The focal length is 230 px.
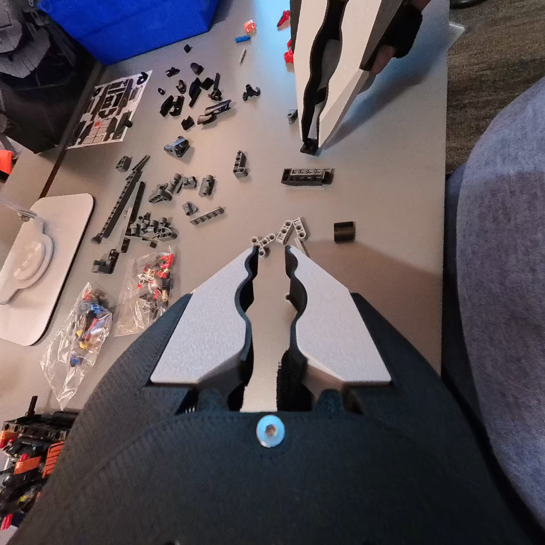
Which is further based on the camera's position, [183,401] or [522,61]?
[522,61]

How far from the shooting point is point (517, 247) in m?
0.116

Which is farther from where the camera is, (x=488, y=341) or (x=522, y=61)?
(x=522, y=61)

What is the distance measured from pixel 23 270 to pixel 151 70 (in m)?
0.387

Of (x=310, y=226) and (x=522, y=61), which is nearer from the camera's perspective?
(x=310, y=226)

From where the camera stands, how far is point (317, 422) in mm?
50

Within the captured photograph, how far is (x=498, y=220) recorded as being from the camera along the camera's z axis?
0.127 meters

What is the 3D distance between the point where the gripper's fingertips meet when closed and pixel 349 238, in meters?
0.079

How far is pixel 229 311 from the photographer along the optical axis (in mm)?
85

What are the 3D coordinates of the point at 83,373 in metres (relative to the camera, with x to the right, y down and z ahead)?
(-0.202, 0.107, 0.244)

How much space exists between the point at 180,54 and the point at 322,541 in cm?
55.9

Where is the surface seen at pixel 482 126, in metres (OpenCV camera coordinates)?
(0.858, -0.595, 0.933)

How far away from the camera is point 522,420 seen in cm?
10.9

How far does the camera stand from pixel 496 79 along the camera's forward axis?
97.0 centimetres

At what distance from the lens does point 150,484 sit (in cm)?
4.2

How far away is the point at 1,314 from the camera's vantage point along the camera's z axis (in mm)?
334

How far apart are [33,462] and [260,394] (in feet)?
0.649

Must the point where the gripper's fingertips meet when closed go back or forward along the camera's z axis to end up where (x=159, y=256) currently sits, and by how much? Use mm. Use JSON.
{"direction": "forward", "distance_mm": 106}

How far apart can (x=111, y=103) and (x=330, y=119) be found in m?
0.441

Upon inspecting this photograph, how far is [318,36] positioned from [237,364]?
24.0cm

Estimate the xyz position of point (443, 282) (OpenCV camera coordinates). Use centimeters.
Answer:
(12.8, 0.8, 17.1)

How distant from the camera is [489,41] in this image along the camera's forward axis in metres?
1.032

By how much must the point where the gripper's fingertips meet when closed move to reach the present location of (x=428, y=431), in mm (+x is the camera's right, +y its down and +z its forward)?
(36, 52, -99)

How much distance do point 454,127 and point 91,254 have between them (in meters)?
1.355

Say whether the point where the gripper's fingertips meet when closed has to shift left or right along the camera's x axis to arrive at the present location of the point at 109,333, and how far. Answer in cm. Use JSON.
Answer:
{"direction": "left", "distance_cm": 18.3}

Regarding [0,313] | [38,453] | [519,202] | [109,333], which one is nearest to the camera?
[519,202]

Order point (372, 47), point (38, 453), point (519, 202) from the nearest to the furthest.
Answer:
point (519, 202) → point (372, 47) → point (38, 453)
